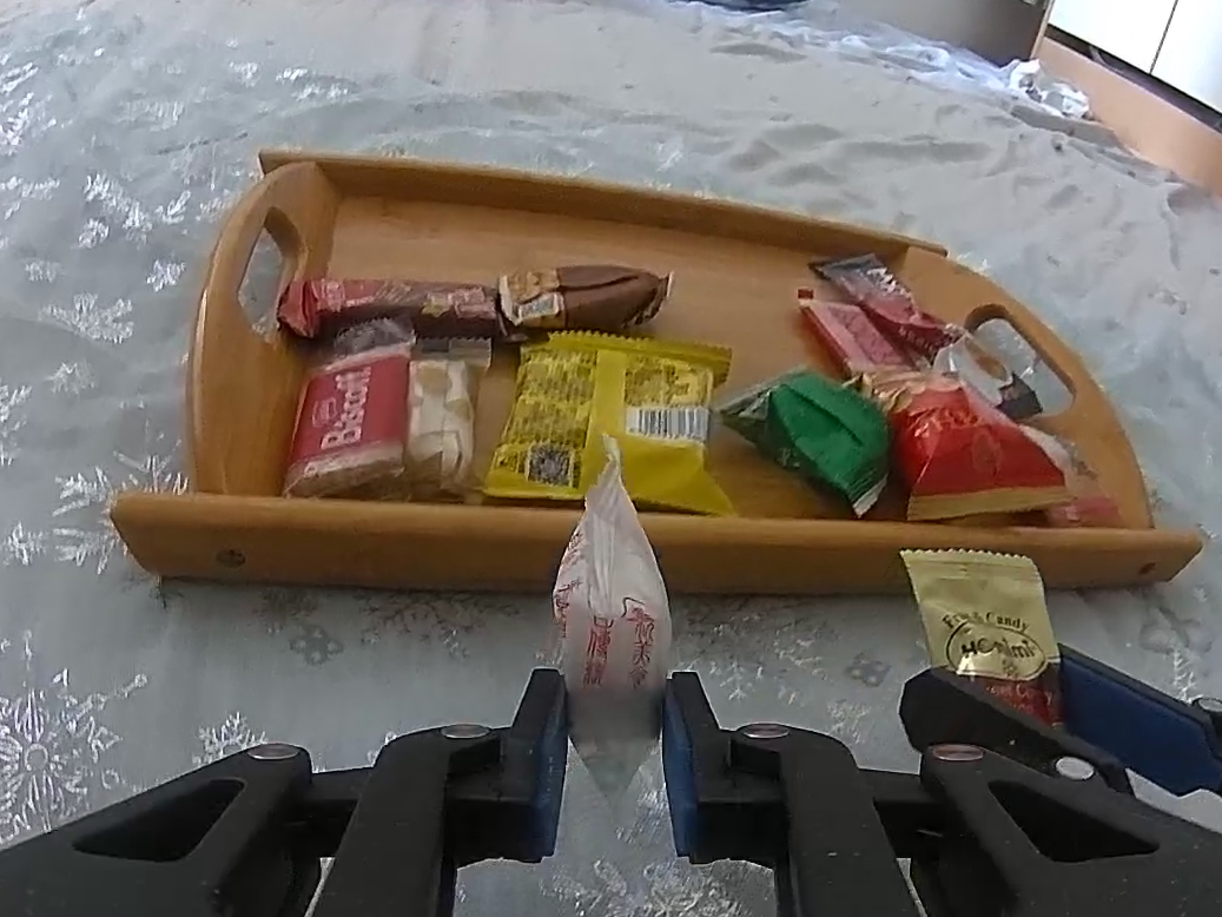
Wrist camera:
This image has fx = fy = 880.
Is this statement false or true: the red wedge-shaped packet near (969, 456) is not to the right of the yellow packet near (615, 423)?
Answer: false
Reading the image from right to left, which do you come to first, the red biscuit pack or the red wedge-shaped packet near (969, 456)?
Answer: the red wedge-shaped packet
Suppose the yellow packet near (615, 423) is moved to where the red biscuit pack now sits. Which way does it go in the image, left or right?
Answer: left
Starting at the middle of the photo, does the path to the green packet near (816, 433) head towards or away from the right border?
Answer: towards
